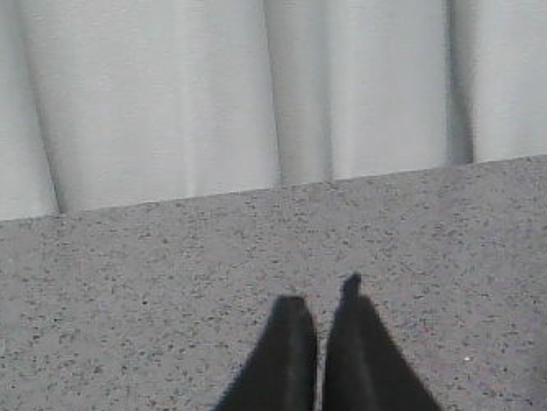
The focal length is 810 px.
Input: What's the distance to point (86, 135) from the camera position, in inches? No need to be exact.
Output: About 23 in
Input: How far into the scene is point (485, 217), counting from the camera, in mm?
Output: About 561 mm
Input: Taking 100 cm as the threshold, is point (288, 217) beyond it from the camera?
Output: No
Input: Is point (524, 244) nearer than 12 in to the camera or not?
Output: No
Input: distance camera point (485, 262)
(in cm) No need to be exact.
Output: About 52 cm
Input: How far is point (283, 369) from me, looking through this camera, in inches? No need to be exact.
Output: About 4 in
